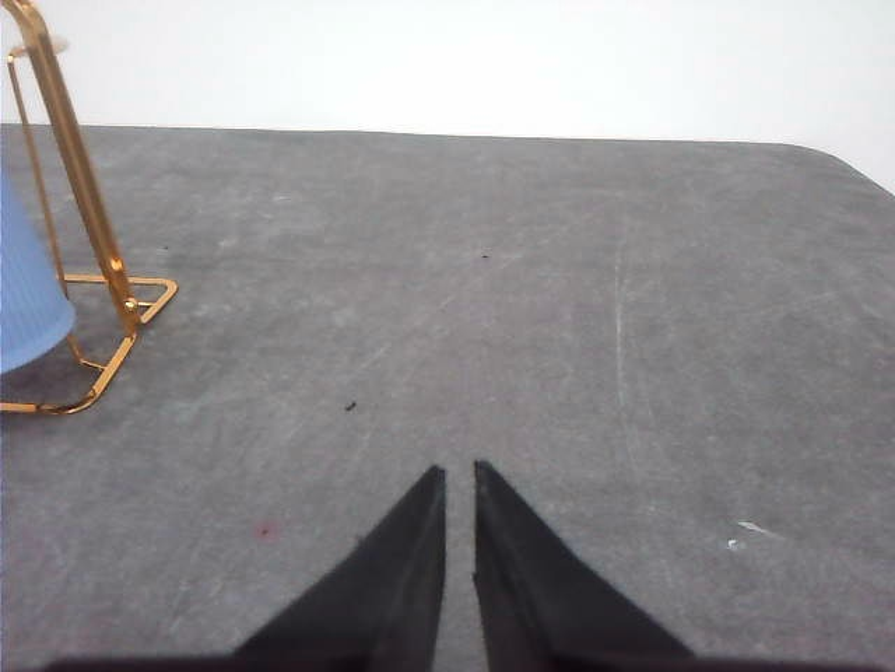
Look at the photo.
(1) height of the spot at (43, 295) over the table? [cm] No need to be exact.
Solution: 6 centimetres
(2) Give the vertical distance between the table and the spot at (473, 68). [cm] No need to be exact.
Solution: 7 centimetres
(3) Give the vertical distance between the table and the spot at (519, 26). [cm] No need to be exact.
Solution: 11 centimetres
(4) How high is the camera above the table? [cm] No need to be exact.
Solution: 21 centimetres
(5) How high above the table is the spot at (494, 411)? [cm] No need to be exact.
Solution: 0 centimetres
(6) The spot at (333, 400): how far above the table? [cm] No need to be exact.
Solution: 0 centimetres
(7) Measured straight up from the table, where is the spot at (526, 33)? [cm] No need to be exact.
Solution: 10 centimetres
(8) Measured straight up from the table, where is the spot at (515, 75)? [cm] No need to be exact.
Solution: 7 centimetres
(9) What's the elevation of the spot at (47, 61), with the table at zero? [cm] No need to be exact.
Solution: 15 centimetres
